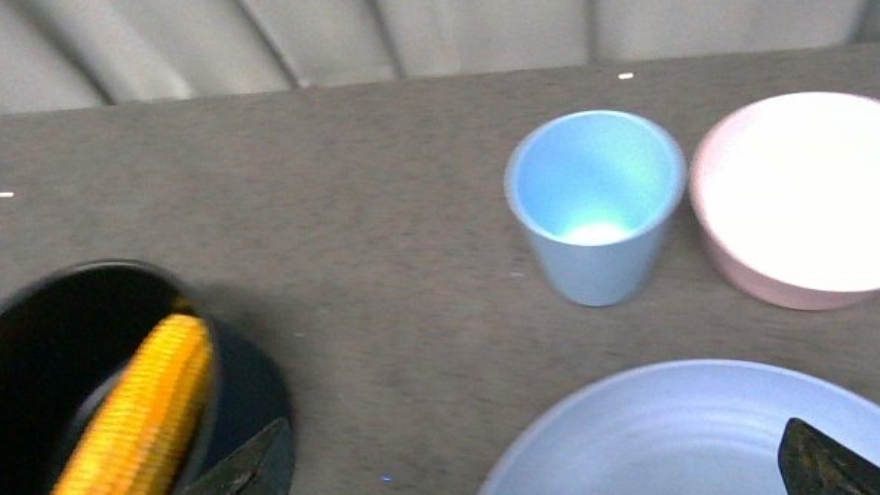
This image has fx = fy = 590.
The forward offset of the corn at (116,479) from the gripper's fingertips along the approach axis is 130 mm.
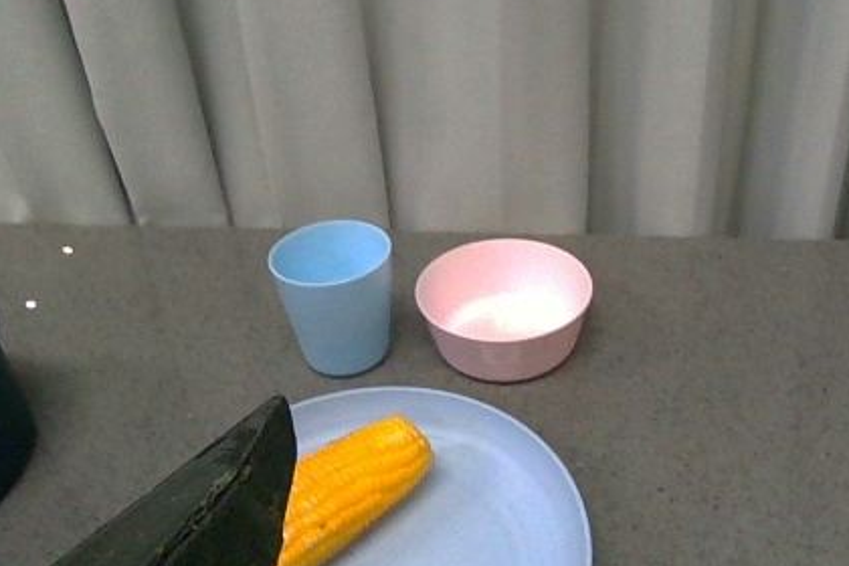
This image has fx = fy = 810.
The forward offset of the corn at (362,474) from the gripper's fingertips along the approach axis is 213 mm.
